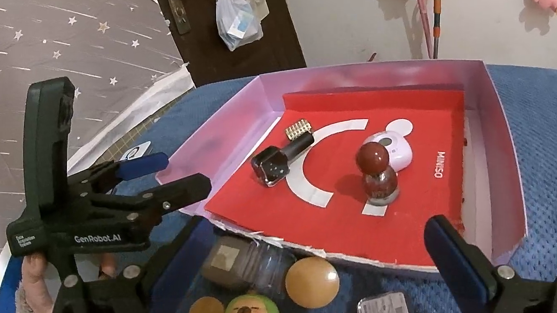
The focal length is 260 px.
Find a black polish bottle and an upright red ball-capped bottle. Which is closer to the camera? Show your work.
Black polish bottle: pixel (281, 161), depth ~ 27.7 cm
Upright red ball-capped bottle: pixel (378, 176), depth ~ 20.5 cm
Comparison: 20.5 < 27.7
Closer: upright red ball-capped bottle
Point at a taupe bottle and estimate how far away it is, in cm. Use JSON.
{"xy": [242, 266], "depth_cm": 18.6}
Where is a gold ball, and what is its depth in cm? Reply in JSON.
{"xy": [313, 283], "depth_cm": 15.9}
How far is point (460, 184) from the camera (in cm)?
20.3
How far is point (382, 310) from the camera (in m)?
0.13
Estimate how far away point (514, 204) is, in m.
0.12
